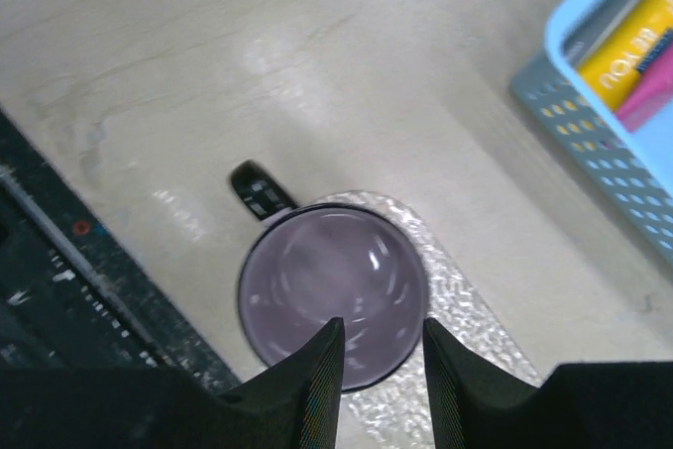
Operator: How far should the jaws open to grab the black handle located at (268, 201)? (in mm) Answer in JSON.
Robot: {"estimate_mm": 18}
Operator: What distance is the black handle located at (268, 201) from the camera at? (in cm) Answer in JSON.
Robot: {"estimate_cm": 20.2}
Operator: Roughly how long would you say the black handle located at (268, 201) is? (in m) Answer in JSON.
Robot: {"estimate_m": 0.032}
